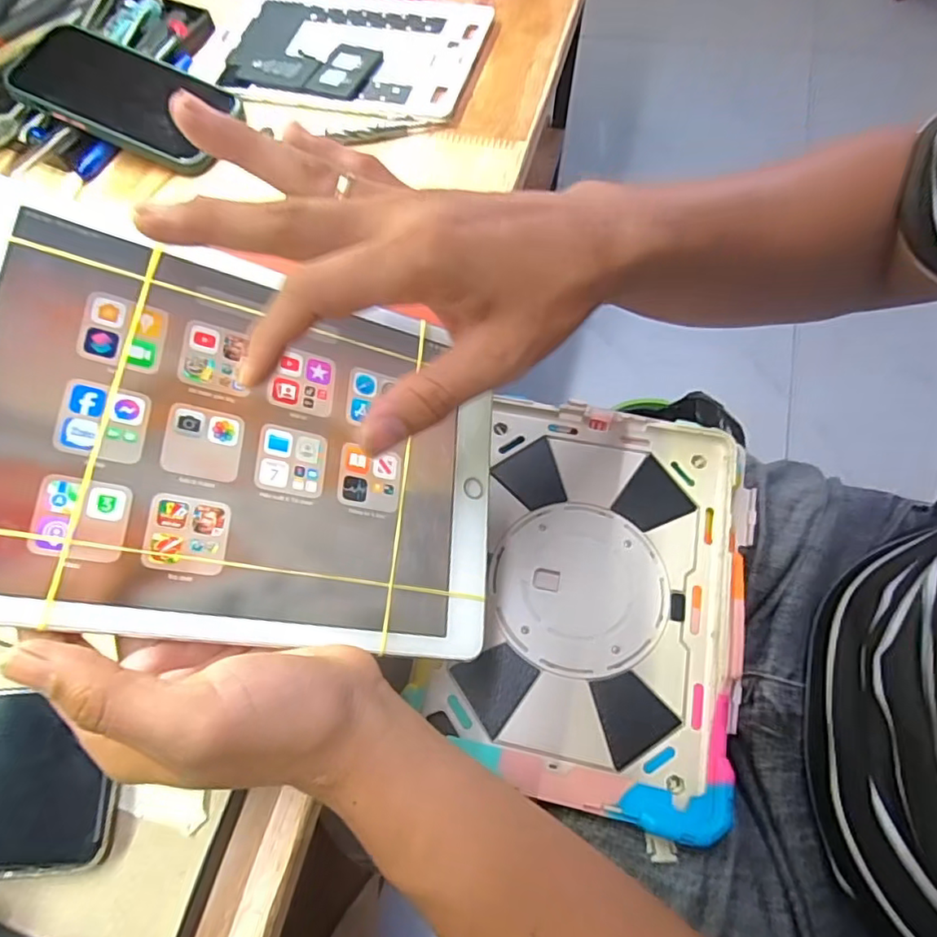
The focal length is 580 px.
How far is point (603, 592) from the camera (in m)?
0.360
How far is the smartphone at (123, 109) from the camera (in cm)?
39.0
